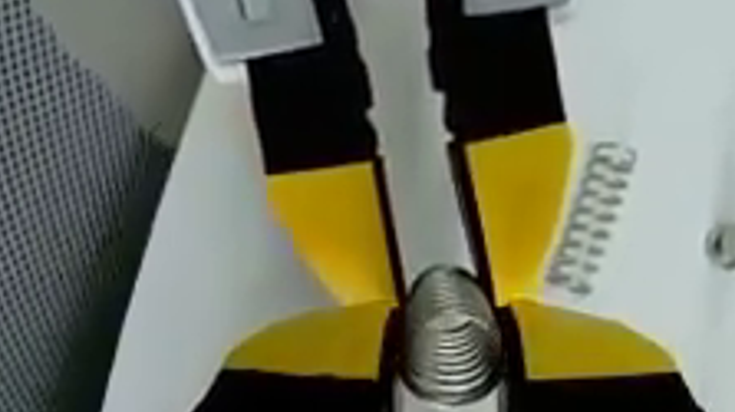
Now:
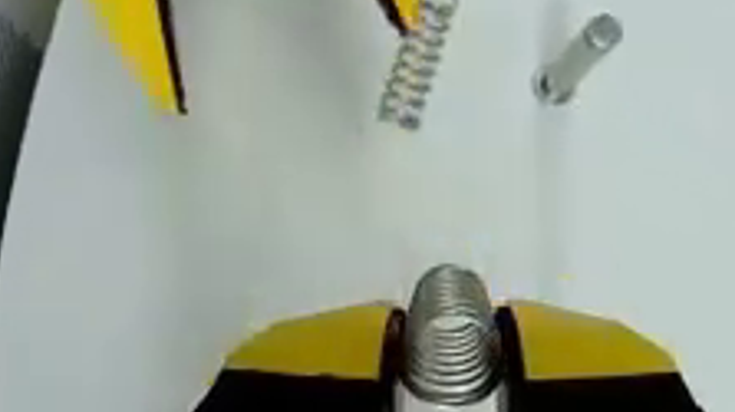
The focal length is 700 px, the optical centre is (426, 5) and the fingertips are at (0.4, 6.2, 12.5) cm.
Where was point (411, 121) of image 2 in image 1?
[584, 287]
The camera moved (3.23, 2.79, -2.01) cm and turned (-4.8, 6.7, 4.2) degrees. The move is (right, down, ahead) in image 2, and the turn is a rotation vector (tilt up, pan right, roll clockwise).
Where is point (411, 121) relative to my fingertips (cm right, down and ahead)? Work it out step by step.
In image 1: (584, 287)
Lens distortion: too large to triangulate
Depth by eye ≈ 25.1 cm
Right of the camera = (x − centre x) × depth / focal length = (411 − 426) × 25.1 / 700 = -0.5 cm
Down from the camera = (y − centre y) × depth / focal length = (121 − 5) × 25.1 / 700 = 4.2 cm
Offset = (right, down, depth) − fingertips = (-0.5, 4.2, 25.1) − (0.4, 6.2, 12.5) = (-0.9, -2.0, 12.6) cm
Between the fingers? no
